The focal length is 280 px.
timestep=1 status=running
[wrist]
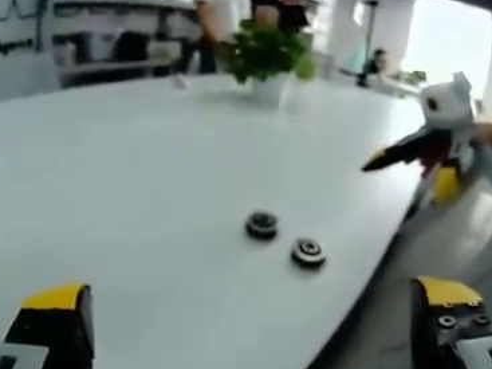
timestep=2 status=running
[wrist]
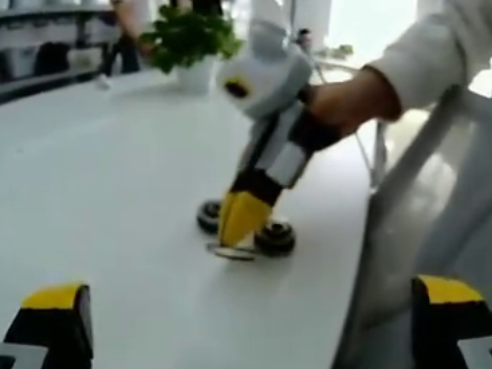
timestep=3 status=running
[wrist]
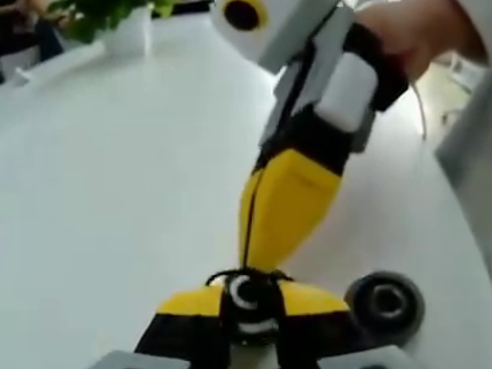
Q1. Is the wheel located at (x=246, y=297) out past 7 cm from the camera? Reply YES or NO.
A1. YES

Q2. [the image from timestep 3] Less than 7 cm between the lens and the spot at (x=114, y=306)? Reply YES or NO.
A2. NO

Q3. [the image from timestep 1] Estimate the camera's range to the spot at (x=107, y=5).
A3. About 196.0 cm

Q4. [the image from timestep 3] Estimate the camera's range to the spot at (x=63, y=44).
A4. About 105.8 cm

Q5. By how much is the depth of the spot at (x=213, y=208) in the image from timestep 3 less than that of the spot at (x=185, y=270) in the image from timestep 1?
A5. 10.0 cm

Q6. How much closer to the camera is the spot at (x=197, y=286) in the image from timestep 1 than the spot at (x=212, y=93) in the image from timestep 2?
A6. 64.7 cm

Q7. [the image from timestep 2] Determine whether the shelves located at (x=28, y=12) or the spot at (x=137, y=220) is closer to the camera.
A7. The spot at (x=137, y=220)

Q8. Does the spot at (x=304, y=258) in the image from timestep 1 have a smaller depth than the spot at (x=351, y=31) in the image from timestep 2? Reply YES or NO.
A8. YES

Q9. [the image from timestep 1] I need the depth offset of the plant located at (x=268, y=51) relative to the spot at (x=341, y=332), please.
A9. About 61.8 cm

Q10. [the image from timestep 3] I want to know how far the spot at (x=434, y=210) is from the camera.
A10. About 17.8 cm

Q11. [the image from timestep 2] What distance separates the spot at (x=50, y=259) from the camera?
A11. About 22.6 cm

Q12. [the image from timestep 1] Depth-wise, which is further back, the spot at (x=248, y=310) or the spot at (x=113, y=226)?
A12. The spot at (x=113, y=226)

